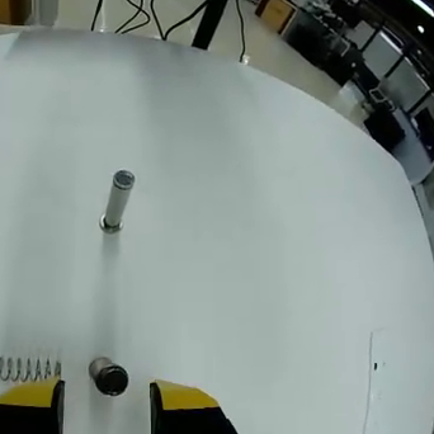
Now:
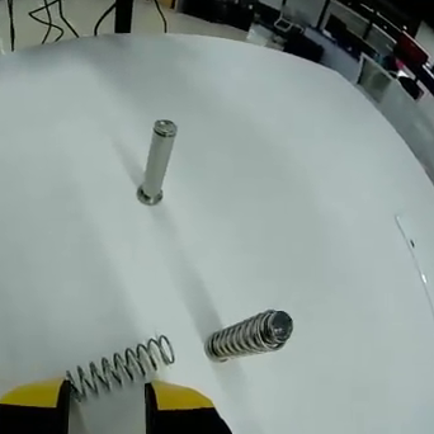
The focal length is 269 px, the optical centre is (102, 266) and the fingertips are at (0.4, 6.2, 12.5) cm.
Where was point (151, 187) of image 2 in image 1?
[110, 218]
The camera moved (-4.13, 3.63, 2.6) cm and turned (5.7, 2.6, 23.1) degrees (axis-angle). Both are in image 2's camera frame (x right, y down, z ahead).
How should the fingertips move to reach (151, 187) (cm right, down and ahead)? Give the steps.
In image 1: (110, 218)
Lens distortion: small
Corrected for the turn = (110, 218) rotated by (-5.7, -2.6, -23.1) degrees = (84, 248)
Parallax in x = 84 - 151 = -67 px
Pixels from centre = 84 - 102 = -18 px
Depth = (focal length × move right - pixels from centre × move ahead) / parallax = (269 × (-4.13) - (-18) × 2.6) / (-67) = (-1110.97 - (-46.8)) / (-67) = -1064.17 / (-67) = 15.9 cm
Right of the camera ≈ 3.0 cm
Down from the camera ≈ -4.9 cm
Offset = (right, down, depth) - fingertips = (3.0, -4.9, 15.9) - (0.4, 6.2, 12.5) = (2.6, -11.1, 3.4) cm
Between the fingers? no
